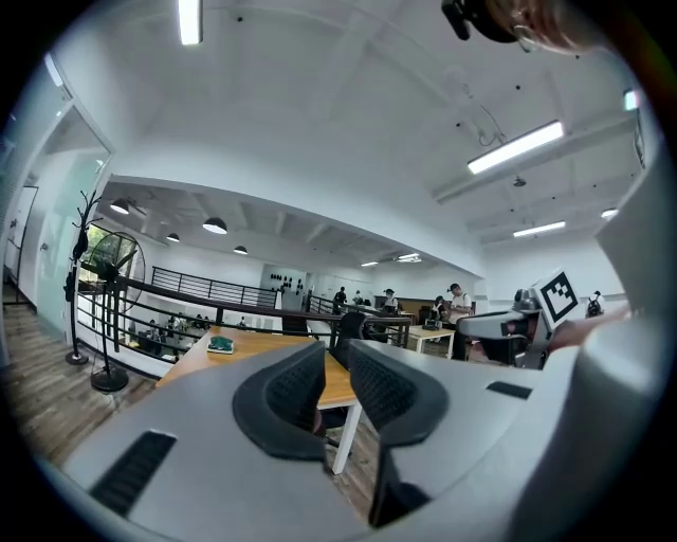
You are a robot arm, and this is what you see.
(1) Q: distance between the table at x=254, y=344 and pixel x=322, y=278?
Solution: Close to 6.21 m.
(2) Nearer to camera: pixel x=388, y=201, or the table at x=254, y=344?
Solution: The table at x=254, y=344 is closer to the camera.
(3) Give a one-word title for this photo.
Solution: Workshop
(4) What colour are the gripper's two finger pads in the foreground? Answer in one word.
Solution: Black
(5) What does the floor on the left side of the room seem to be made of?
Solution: It seems to be made of wood or wood-look planks.
